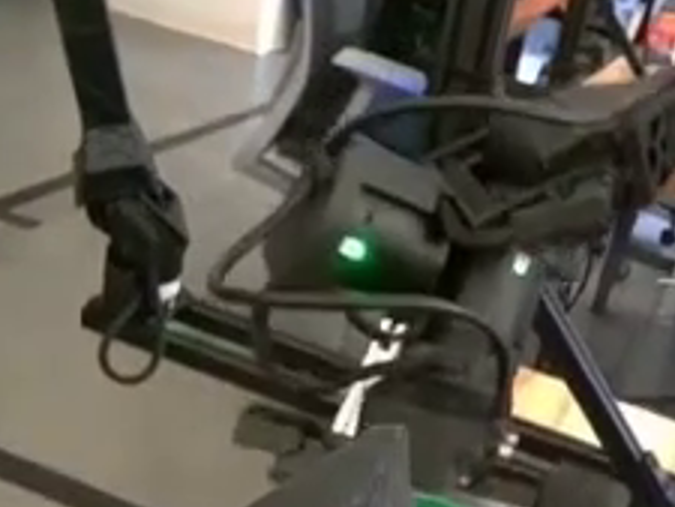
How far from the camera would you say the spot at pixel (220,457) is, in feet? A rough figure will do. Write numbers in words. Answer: Seven feet.
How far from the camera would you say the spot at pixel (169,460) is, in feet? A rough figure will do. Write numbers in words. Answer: Seven feet.
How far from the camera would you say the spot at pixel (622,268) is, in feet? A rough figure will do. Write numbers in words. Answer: Ten feet.
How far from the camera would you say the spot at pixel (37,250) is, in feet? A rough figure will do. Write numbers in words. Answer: Nine feet.
